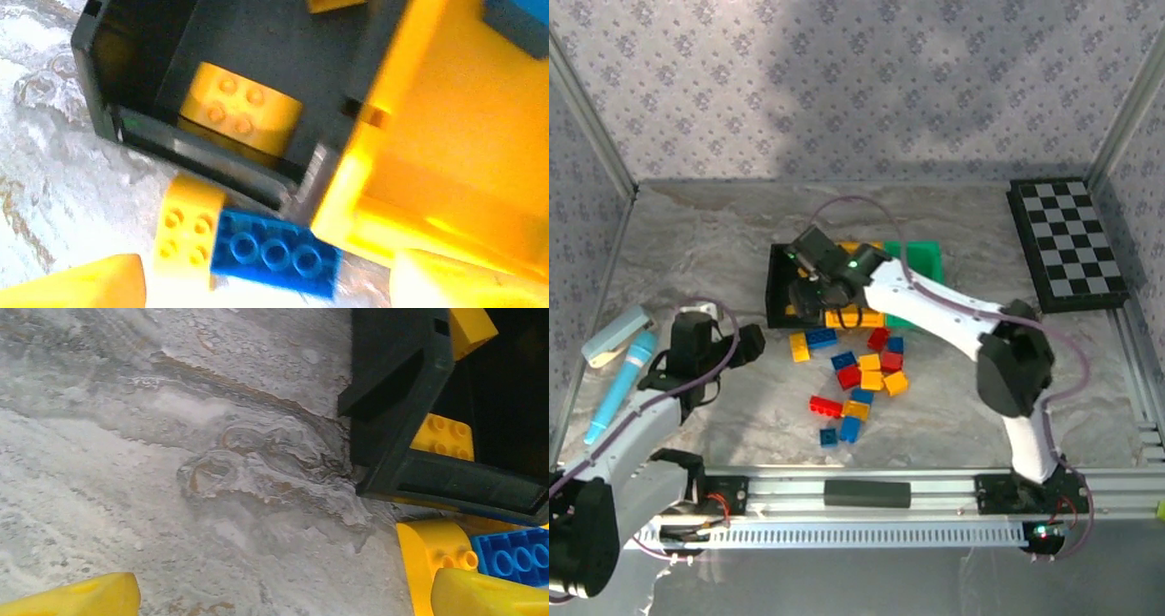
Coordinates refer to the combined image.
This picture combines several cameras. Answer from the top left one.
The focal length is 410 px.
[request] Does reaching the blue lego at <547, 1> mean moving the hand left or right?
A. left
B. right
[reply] B
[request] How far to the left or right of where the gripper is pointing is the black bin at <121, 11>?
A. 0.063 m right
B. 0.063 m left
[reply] B
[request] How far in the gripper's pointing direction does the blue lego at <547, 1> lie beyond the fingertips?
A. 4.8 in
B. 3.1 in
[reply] A
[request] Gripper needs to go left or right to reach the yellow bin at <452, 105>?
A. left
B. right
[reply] B
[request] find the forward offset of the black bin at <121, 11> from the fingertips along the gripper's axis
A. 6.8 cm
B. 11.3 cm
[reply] B
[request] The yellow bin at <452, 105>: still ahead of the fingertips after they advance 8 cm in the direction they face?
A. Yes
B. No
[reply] A
